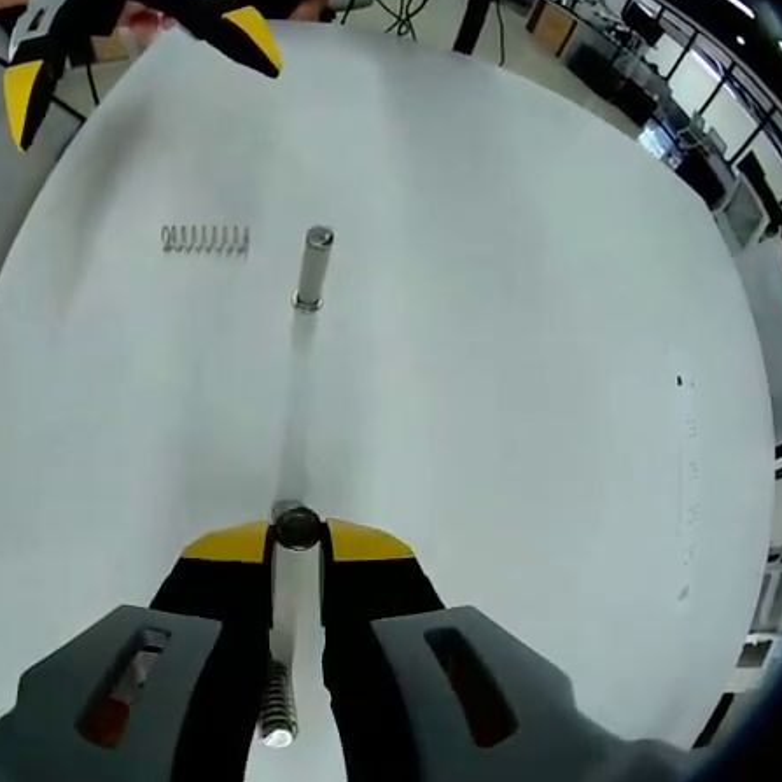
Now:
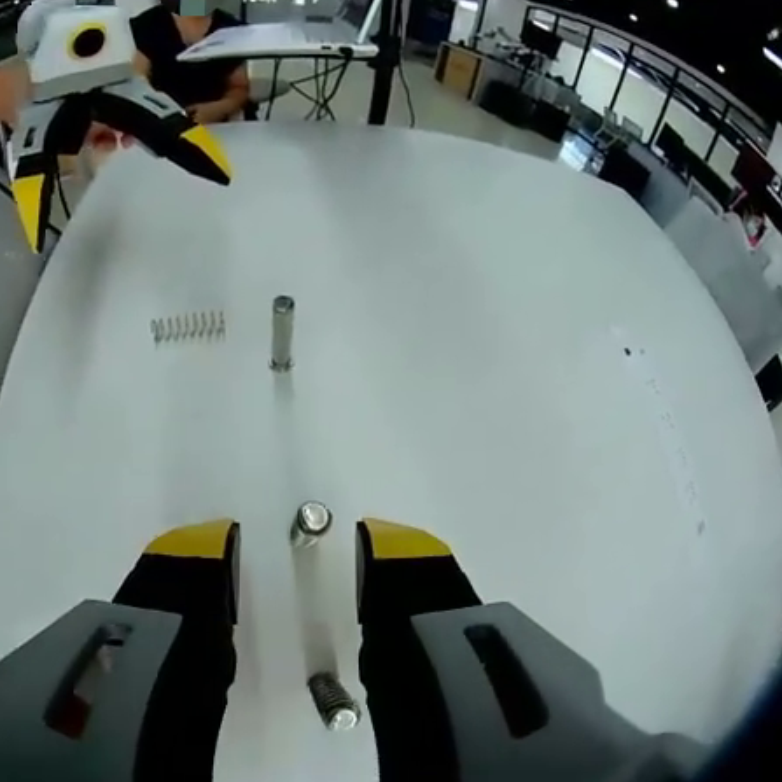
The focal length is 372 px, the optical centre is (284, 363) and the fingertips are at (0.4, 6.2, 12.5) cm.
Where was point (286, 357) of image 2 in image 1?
[314, 296]
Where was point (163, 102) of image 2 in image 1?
out of view
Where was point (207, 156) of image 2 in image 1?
[254, 43]
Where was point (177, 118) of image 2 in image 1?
out of view
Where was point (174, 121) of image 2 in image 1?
[218, 0]
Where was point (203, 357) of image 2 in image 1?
[219, 277]
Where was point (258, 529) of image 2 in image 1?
[247, 490]
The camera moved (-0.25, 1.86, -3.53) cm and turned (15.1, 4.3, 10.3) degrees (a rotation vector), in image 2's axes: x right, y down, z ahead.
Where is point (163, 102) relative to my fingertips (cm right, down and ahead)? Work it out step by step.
Match in image 1: out of view, so can't triangulate
Depth by eye ≈ 20.1 cm
Right of the camera ≈ -8.4 cm
Down from the camera ≈ -18.1 cm
From the fingertips = (right, down, depth) − fingertips = (-8.4, -18.1, 20.1) − (0.4, 6.2, 12.5) = (-8.8, -24.3, 7.6) cm
If I closed now, would that point be between the fingertips? no
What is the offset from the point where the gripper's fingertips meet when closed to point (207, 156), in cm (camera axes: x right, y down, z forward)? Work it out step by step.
Match in image 1: (254, 43)
Lens distortion: too large to triangulate
Depth by eye ≈ 20.4 cm
Right of the camera ≈ -4.8 cm
Down from the camera ≈ -13.0 cm
From the fingertips = (right, down, depth) − fingertips = (-4.8, -13.0, 20.4) − (0.4, 6.2, 12.5) = (-5.2, -19.2, 7.9) cm
If I closed now, would that point be between the fingertips? no
